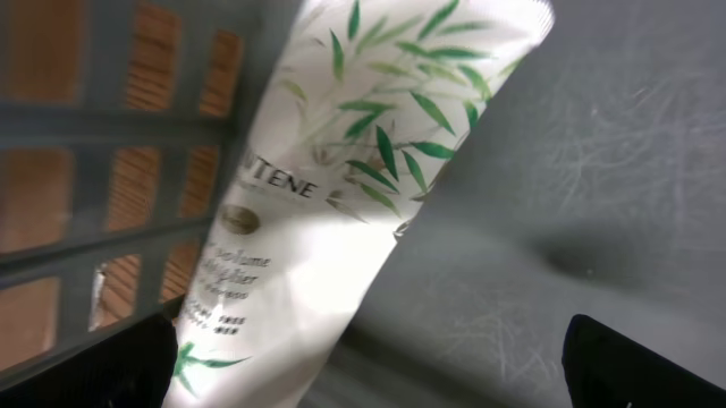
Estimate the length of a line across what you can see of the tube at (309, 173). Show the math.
Real size ≈ 5.5 cm
Edge pixels: (250, 133), (402, 235)
Apparent size = √((402 - 250)² + (235 - 133)²) = 183 px
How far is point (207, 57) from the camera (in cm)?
11.1
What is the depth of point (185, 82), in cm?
10.8
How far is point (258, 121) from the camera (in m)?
0.107
